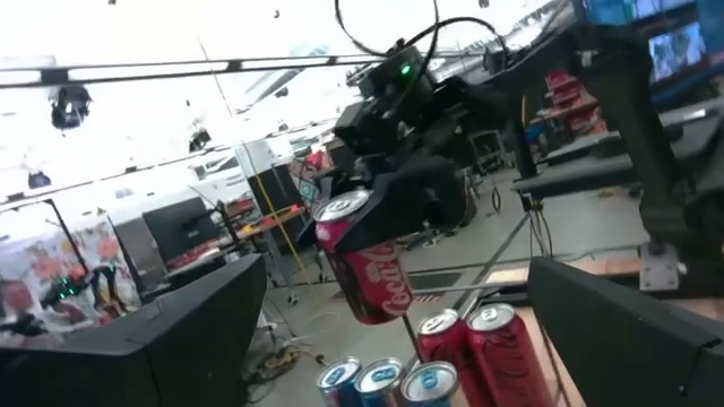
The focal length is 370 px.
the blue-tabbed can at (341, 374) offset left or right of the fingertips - Left 37mm
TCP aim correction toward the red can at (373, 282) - Left 3mm, down 123mm
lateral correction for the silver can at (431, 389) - Right
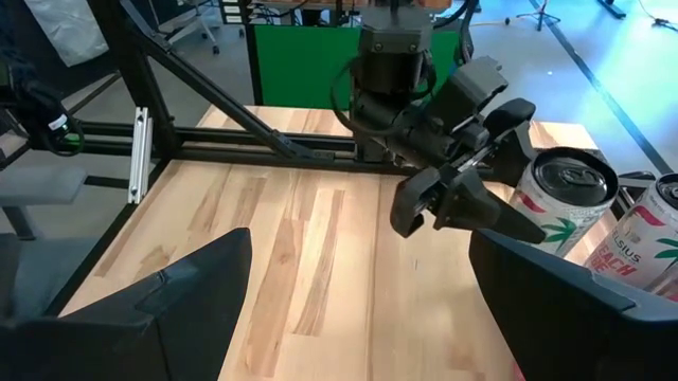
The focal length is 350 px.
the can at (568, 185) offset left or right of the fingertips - Right 149mm
